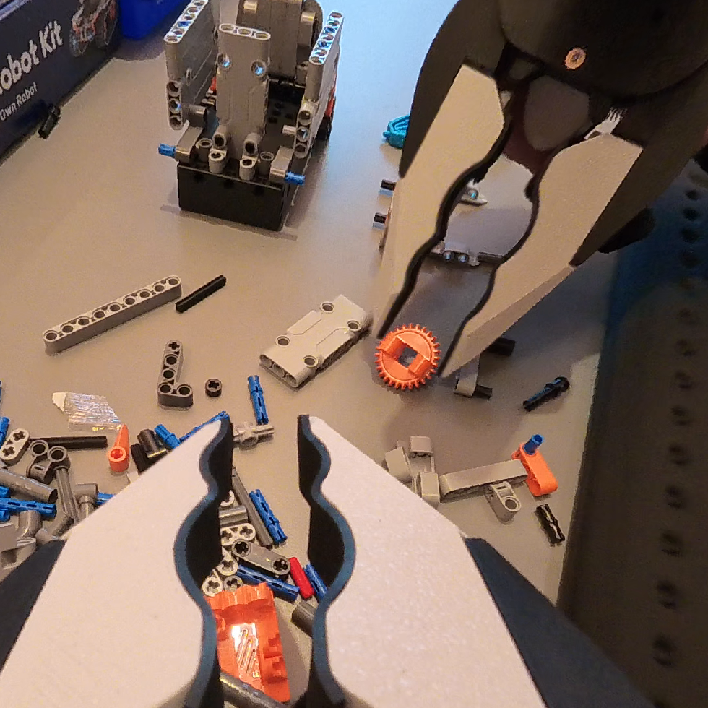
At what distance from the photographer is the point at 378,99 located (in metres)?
0.450

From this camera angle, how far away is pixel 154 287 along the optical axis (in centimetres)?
28.4

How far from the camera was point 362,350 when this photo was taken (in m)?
0.290

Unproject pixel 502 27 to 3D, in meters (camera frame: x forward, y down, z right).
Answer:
(0.237, -0.104, 0.046)

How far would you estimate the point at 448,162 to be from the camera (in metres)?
0.251

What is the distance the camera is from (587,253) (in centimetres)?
24.1

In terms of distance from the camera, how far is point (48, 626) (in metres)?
0.067

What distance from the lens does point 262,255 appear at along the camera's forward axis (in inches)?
12.72

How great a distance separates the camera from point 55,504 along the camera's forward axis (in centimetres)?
20.3
